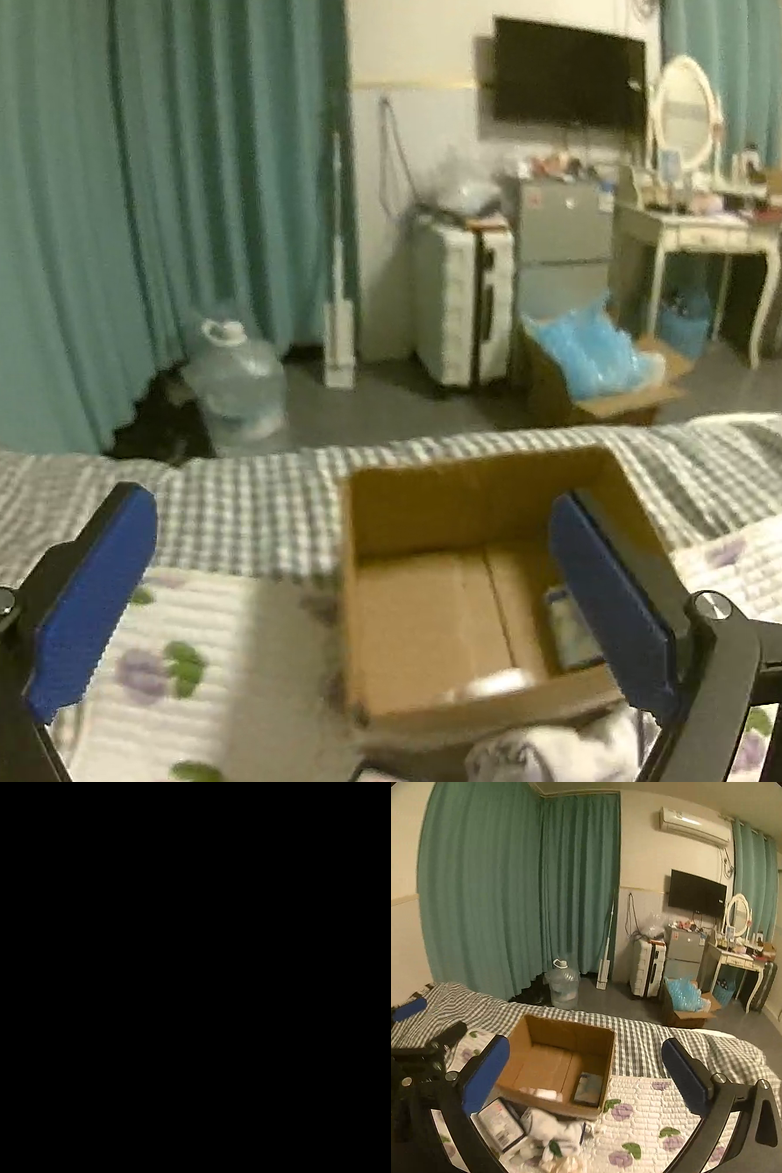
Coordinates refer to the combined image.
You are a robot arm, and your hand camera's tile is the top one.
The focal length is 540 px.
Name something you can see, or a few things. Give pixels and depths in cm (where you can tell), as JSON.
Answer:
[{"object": "grey checked blanket", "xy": [248, 483], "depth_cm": 53.5}, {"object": "small flat packet", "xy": [571, 625]}, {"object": "water jug", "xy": [236, 384]}, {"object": "open cardboard box", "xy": [441, 597], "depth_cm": 40.7}]

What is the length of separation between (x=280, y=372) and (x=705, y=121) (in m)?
2.090

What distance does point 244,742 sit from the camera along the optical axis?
12.24 inches

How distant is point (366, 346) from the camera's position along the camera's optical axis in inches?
87.59

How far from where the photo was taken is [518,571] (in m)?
0.425

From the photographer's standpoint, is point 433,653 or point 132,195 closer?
point 433,653

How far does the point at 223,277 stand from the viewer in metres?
2.038

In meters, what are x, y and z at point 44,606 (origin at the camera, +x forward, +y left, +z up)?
(0.068, 0.054, -0.036)

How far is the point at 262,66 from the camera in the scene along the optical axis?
168.3 cm

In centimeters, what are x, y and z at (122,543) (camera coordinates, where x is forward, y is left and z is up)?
(9.5, 5.2, -3.1)

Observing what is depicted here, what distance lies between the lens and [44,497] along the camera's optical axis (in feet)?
1.610

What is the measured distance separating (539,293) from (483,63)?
903mm

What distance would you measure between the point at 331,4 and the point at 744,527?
6.628ft

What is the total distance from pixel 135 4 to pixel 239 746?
215.0cm

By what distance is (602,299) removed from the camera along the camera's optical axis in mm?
1869

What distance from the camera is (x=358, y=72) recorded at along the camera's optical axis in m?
1.735

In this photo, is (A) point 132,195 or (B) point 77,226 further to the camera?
(A) point 132,195

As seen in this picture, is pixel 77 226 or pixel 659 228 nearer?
pixel 77 226
